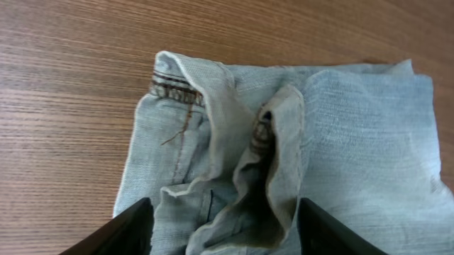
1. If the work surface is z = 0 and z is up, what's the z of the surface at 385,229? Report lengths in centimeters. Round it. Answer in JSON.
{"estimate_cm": 4}
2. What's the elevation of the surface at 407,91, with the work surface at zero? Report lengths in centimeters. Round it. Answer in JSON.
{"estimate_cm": 5}
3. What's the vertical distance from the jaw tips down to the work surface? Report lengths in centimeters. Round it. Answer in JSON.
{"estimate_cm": 8}
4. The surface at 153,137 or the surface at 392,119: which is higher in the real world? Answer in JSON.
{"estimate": "surface at 392,119"}
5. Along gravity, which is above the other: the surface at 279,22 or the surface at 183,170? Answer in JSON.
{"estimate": "surface at 183,170"}
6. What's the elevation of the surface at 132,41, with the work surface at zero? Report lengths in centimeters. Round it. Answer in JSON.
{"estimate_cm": 0}
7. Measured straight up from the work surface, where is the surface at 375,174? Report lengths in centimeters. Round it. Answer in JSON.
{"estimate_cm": 4}
